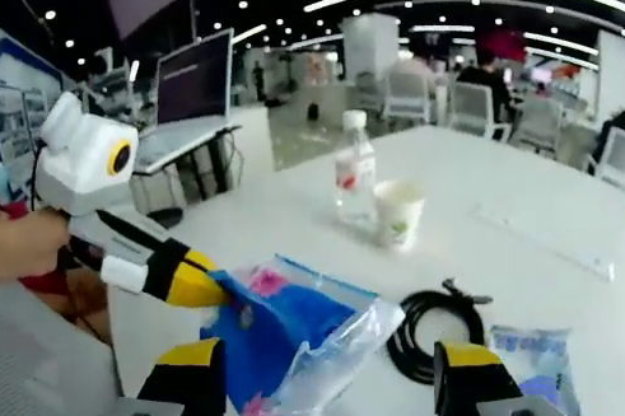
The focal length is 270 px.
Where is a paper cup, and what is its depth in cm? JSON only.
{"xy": [400, 211], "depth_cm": 33.0}
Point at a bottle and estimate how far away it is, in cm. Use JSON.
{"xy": [354, 152], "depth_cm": 37.1}
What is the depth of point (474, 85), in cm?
180.8
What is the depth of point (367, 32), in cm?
409.8
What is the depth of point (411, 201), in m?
0.351
